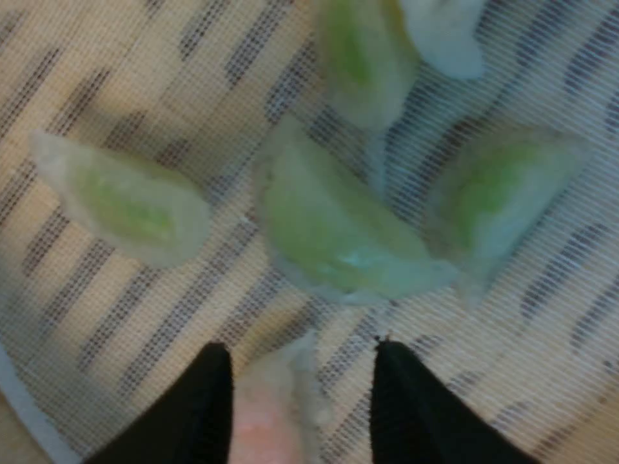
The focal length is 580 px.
distance camera to the pinkish dumpling at column 272, row 419 ... 15.5 cm.
distance pixel column 461, row 200 to the pinkish dumpling at column 272, row 419 ... 7.5 cm.
depth reading for pixel column 436, row 244 ... 14.4 cm.
pixel column 475, row 282 distance from viewpoint ... 15.3 cm.
pixel column 333, row 166 distance from lens ... 14.2 cm.
